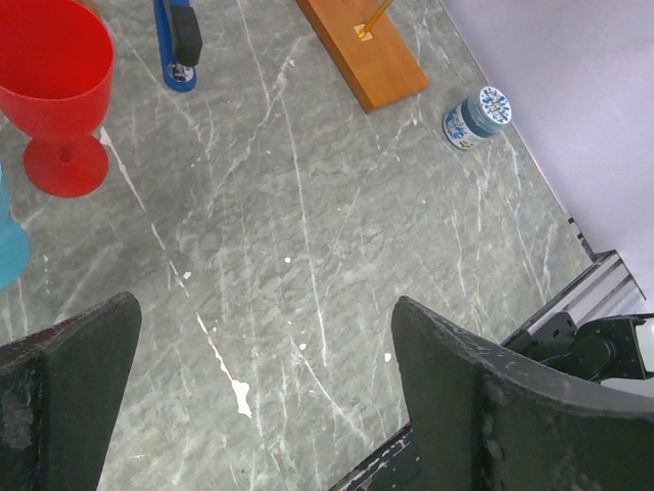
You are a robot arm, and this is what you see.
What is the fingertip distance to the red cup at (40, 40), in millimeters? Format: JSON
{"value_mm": 290}

